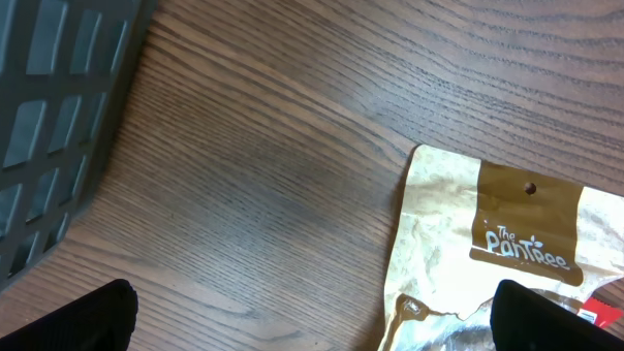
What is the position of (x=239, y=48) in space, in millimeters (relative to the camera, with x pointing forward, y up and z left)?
(206, 78, 45)

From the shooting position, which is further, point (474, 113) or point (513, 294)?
point (474, 113)

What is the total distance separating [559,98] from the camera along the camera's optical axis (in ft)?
0.67

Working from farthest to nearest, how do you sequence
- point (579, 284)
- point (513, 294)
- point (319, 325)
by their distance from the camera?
point (319, 325)
point (579, 284)
point (513, 294)

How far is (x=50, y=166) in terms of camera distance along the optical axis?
0.15m

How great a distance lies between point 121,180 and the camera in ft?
0.76

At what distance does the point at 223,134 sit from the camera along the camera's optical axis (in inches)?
8.64

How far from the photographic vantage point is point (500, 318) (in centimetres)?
8.2

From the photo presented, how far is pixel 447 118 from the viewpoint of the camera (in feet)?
0.69

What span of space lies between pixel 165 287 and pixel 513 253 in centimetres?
24.0

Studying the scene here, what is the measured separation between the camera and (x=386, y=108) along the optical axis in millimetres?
210

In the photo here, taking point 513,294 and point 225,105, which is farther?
point 225,105

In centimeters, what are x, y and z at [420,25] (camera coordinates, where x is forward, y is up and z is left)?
(19.8, 8.8, -6.4)

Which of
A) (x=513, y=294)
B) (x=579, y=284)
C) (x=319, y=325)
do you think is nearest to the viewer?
(x=513, y=294)

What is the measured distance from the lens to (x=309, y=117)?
0.703 feet

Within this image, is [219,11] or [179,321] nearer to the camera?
[219,11]

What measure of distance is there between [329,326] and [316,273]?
4.6cm

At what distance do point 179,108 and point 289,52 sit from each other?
0.262 feet

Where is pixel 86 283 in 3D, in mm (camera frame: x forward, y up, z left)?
(253, -83, 174)

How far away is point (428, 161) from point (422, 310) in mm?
100

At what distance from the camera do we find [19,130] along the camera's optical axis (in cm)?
11.9

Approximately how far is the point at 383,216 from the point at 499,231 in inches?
2.77

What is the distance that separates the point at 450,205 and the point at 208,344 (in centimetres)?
21.1
